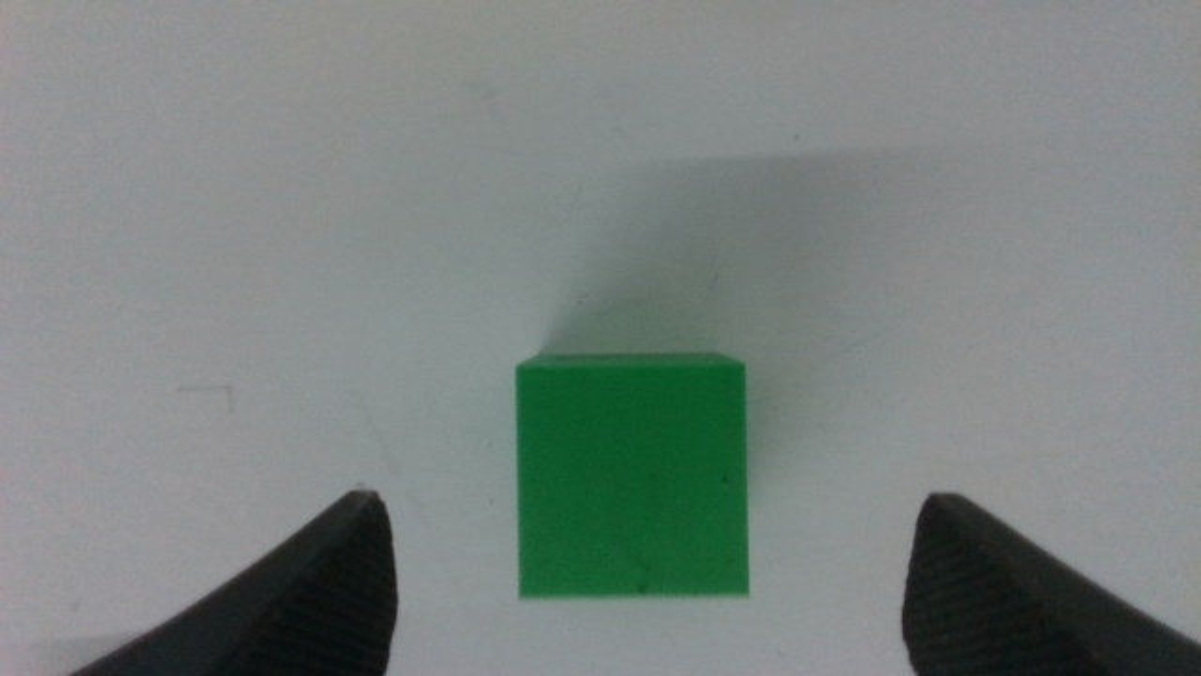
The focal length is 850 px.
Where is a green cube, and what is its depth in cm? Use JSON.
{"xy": [631, 419], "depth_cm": 18.3}
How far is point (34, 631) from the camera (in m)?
0.232
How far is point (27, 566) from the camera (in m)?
0.231
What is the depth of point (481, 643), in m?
0.234
